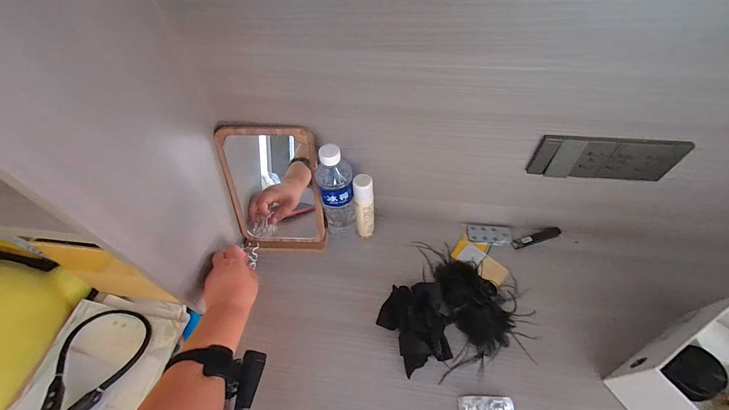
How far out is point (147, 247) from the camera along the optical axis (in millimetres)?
378

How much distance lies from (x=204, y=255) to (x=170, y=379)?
0.199 metres

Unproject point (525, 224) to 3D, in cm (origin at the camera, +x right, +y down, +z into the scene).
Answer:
(32.3, 3.9, 62.6)

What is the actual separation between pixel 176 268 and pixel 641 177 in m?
0.698

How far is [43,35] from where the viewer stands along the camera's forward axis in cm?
25.0

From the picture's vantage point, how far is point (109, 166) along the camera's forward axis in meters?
0.315

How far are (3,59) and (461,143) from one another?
551 mm

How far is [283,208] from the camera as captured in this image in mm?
687

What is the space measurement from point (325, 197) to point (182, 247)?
0.217 m

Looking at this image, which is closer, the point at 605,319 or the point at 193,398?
the point at 193,398

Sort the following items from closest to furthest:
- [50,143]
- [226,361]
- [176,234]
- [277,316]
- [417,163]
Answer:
[50,143]
[226,361]
[176,234]
[277,316]
[417,163]

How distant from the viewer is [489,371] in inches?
19.02

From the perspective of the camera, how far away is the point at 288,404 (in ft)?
1.557

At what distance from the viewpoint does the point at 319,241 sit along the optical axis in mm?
591

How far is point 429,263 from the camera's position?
58.7cm

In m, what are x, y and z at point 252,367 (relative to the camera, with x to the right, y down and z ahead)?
(-0.146, 0.212, 0.407)

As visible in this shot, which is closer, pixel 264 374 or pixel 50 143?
pixel 50 143

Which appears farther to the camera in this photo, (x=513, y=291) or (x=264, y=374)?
(x=513, y=291)

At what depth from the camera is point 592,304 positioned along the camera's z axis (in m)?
0.549

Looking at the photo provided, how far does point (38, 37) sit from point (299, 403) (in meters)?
0.520

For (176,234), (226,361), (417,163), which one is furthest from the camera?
(417,163)

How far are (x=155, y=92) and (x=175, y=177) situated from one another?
102 millimetres

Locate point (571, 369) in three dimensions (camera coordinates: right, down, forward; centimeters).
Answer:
(32.0, 25.4, 48.0)
